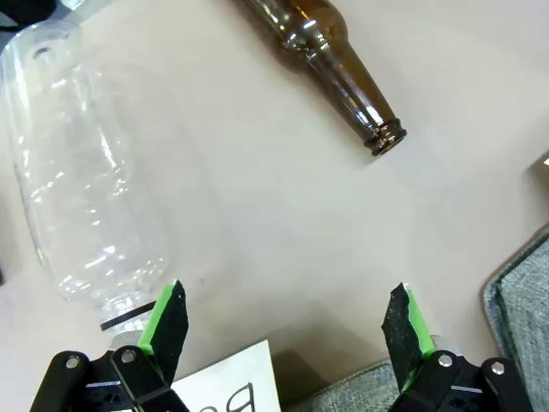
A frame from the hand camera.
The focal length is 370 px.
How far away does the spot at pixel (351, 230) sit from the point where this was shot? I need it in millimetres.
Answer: Approximately 238 mm.
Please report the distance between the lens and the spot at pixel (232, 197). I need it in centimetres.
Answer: Approximately 24.9 cm.
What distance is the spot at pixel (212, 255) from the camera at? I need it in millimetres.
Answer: Approximately 247 mm.
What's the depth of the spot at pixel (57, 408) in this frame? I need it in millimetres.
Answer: Approximately 72 mm.
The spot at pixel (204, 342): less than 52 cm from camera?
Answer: Yes.
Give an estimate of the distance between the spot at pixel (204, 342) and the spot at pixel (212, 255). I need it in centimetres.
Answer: Approximately 6.3 cm.
